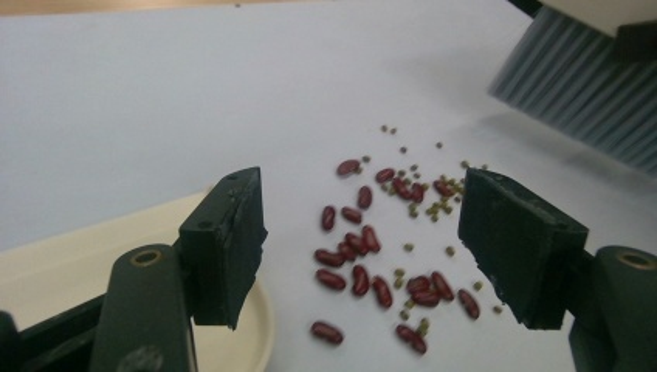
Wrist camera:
How much farther off is point (611, 161) than point (622, 39)?
Answer:
The depth of point (611, 161) minus the depth of point (622, 39) comes out to 9 cm.
How much farther off is point (230, 86) than point (14, 248)?
Answer:
The depth of point (230, 86) minus the depth of point (14, 248) comes out to 10 cm.
How much farther off is point (412, 107) than point (586, 67)?
Answer:
The depth of point (412, 107) minus the depth of point (586, 67) comes out to 6 cm.
Tell me how far into the scene point (273, 28) sits, measured from the camera.
Answer:
The range from the camera to point (273, 28) is 31 cm.
